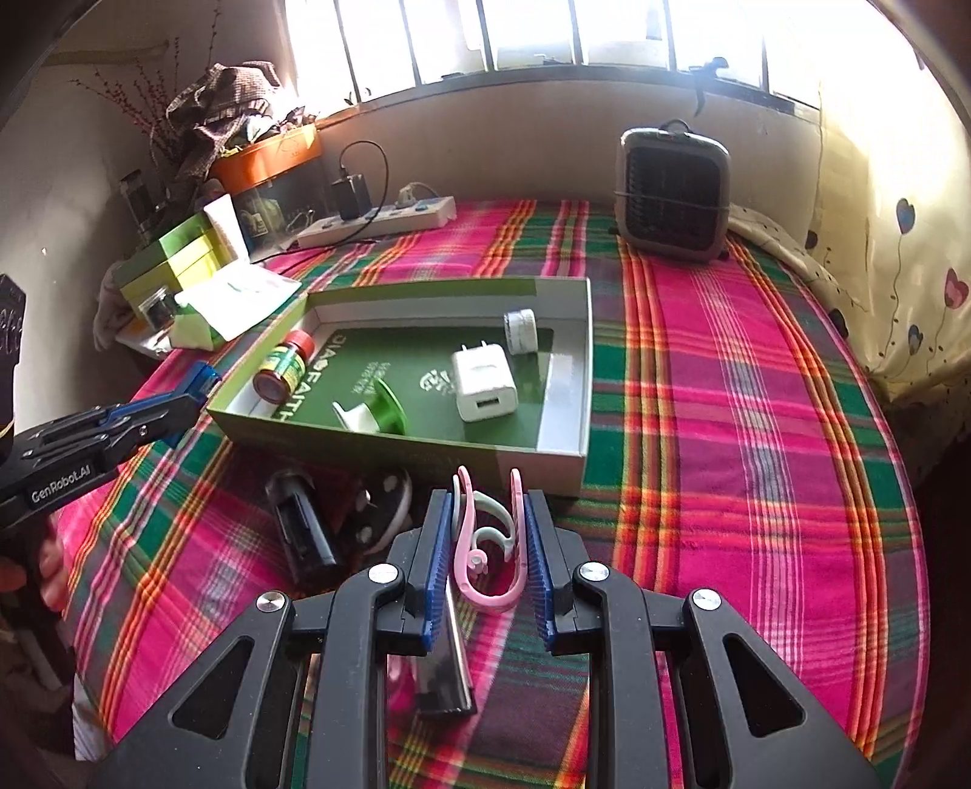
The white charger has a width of 1.3 inches.
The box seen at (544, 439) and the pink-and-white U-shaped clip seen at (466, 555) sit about 4.0 inches from each other.
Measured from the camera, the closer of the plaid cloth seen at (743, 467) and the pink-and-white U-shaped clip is the pink-and-white U-shaped clip.
